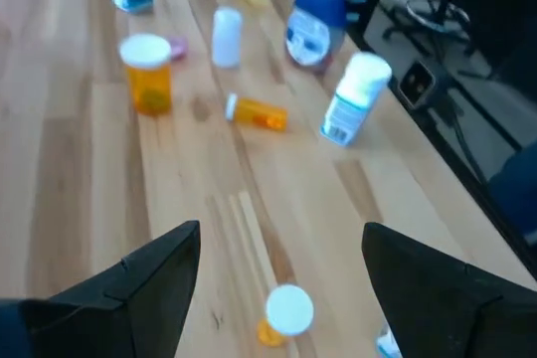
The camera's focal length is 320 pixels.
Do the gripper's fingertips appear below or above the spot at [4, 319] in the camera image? above
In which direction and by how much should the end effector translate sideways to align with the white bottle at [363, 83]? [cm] right 8.3
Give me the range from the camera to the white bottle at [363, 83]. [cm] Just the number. 28.8
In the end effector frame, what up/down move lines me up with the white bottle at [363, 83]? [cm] up 4.0
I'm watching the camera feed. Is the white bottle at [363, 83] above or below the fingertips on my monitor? above
